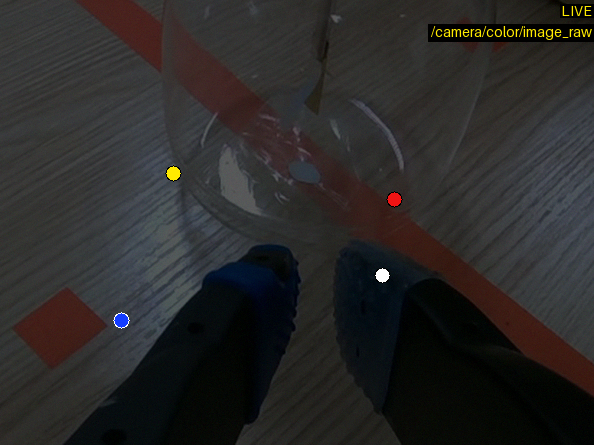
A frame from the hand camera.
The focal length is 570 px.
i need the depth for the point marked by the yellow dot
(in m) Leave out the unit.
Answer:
0.203
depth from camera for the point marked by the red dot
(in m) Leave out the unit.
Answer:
0.203
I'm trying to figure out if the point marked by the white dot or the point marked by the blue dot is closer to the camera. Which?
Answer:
point marked by the white dot
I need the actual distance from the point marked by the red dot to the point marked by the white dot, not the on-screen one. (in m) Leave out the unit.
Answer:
0.101
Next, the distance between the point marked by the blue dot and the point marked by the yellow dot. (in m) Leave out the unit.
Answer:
0.059
